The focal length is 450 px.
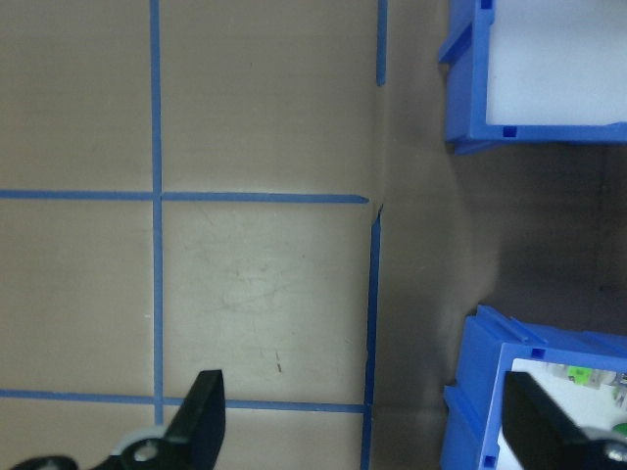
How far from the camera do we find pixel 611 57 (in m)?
0.442

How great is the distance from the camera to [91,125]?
496 millimetres

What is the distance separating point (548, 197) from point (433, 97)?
16.2 centimetres

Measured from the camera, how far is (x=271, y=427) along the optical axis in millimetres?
520

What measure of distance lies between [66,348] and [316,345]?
0.951 feet

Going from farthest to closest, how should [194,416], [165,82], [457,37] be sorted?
[165,82]
[457,37]
[194,416]

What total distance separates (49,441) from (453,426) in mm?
467

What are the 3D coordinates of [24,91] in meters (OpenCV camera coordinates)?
(-0.321, -0.158, 0.496)

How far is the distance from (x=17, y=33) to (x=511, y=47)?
1.710ft

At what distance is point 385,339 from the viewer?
504mm

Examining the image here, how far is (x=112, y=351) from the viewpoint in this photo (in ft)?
1.707

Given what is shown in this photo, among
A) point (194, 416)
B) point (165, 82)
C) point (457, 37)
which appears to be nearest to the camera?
point (194, 416)

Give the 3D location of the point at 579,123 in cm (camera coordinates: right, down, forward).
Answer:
(26.0, -11.1, 44.9)

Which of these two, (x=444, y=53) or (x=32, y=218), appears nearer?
(x=444, y=53)

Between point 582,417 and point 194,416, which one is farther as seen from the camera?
point 582,417

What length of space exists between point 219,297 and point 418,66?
0.329 meters

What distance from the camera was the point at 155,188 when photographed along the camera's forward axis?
1.640 feet

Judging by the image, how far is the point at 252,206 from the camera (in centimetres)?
49.7

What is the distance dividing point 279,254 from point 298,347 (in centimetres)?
10.7

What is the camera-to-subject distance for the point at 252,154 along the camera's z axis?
49.2 cm

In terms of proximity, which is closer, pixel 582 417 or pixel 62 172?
pixel 582 417

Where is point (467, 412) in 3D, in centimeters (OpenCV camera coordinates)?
(14.7, 17.4, 44.5)

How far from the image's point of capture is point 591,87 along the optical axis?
447mm
